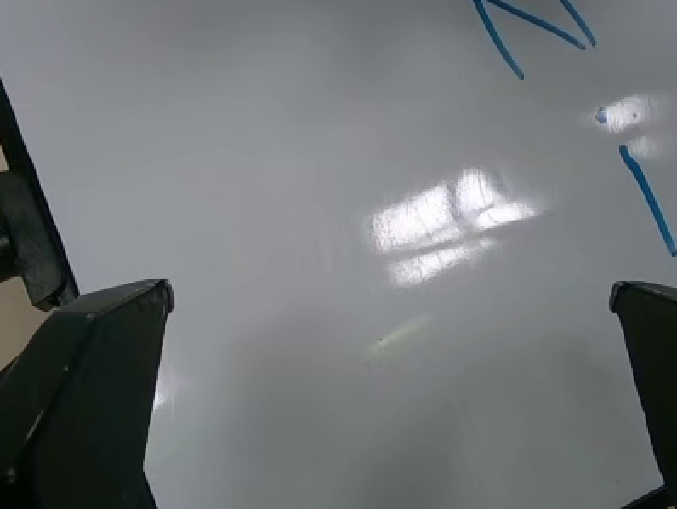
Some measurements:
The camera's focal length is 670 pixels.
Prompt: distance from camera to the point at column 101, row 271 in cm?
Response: 15.5 centimetres

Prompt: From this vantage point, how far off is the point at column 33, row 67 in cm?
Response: 16.5 centimetres

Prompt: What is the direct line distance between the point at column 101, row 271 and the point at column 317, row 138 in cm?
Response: 6.0 centimetres

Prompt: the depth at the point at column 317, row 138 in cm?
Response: 16.7 centimetres

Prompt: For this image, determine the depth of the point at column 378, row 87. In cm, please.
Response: 17.2 centimetres

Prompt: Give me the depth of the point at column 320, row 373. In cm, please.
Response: 15.3 centimetres

